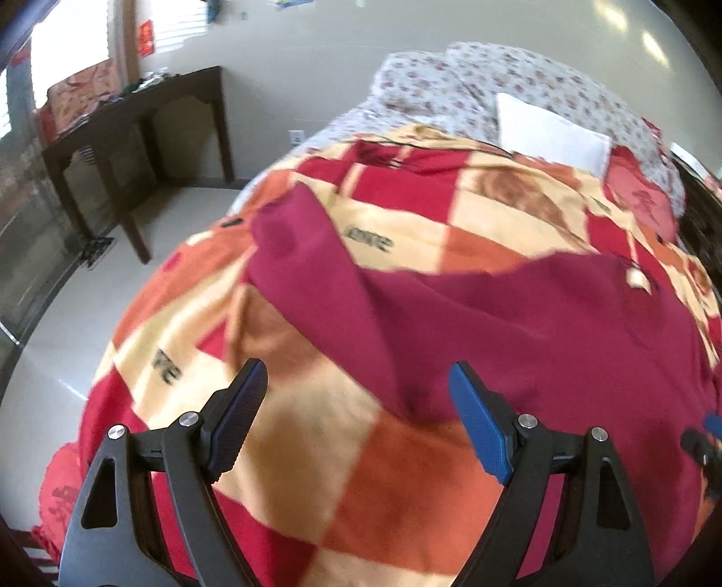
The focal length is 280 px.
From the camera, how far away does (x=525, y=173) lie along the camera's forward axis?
351 mm

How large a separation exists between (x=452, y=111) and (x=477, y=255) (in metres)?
0.679

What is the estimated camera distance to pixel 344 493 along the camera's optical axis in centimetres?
14.6

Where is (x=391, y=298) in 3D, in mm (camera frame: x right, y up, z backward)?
(25, -2, -205)

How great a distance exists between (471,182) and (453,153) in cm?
9.5

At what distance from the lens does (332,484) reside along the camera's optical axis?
0.486 feet

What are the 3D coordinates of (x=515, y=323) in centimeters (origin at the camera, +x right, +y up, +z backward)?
(13.6, -2.4, -21.1)

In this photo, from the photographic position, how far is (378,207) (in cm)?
30.4

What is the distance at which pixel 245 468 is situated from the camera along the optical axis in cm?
13.8

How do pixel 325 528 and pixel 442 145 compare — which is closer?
pixel 325 528

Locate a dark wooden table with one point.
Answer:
[136, 113]

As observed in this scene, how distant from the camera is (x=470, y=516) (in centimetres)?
13.4

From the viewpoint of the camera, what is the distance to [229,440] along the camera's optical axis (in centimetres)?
7.2

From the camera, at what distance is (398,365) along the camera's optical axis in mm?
190

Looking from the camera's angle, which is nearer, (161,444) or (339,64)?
(161,444)

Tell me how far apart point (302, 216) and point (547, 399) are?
28.4cm

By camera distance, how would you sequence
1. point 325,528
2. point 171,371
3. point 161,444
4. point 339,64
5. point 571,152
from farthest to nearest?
point 339,64
point 571,152
point 171,371
point 325,528
point 161,444

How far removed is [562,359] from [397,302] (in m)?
0.154
